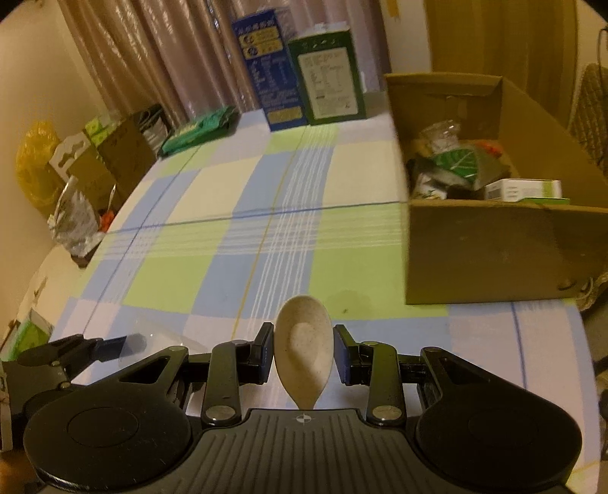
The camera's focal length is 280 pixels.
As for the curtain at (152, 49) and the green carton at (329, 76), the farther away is the curtain.
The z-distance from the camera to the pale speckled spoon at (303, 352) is 13.8cm.
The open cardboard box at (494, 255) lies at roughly 19.0cm from the camera.
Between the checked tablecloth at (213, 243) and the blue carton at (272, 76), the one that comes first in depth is the checked tablecloth.
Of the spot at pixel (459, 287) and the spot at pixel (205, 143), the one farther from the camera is the spot at pixel (205, 143).
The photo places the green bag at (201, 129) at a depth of 63.4cm.
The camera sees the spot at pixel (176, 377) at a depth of 7.1cm.
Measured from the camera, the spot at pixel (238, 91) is 136.1cm away.
